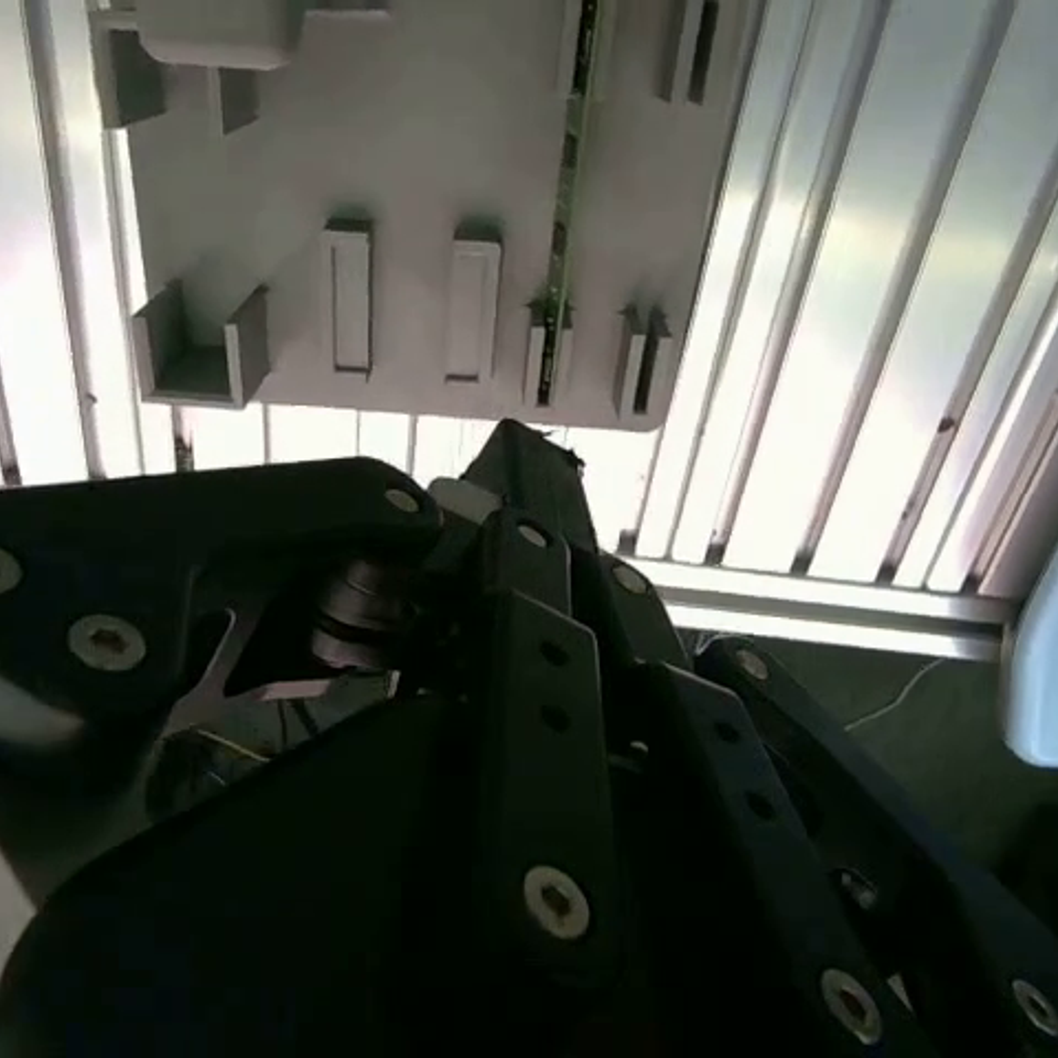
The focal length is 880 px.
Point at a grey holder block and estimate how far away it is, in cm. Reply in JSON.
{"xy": [179, 373], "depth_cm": 32.8}
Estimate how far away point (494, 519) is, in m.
0.128
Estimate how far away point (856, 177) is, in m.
0.308
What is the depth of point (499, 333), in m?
0.335
